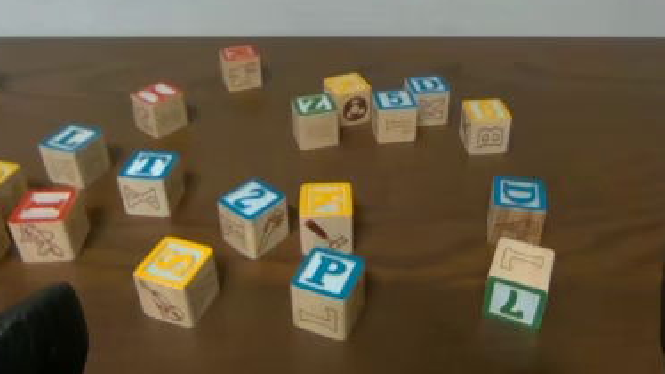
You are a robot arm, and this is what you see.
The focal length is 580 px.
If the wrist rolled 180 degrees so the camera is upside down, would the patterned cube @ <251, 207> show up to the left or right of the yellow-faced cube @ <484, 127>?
right
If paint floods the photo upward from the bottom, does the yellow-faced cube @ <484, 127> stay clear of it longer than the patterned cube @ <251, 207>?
yes
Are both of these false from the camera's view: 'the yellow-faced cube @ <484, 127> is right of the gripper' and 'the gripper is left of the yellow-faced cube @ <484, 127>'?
no
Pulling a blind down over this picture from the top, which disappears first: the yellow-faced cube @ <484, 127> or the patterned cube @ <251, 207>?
the yellow-faced cube
